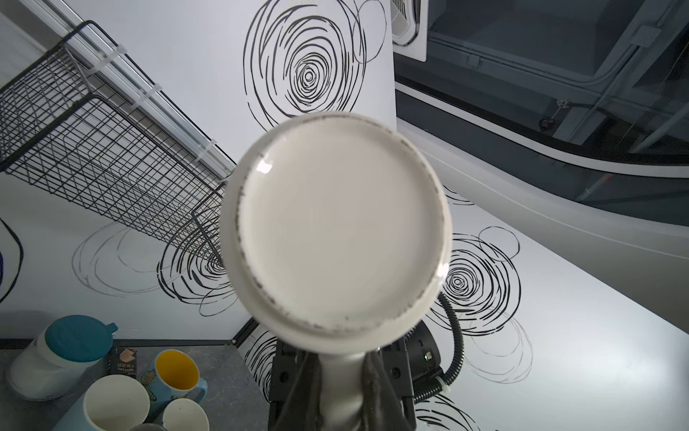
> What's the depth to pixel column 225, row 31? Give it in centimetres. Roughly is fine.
38
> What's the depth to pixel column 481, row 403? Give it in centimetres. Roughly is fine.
66
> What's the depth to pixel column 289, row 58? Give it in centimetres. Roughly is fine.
47
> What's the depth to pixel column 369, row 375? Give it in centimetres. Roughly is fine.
7
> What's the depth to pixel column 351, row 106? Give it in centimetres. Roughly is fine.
66
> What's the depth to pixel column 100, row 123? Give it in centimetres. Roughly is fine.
32
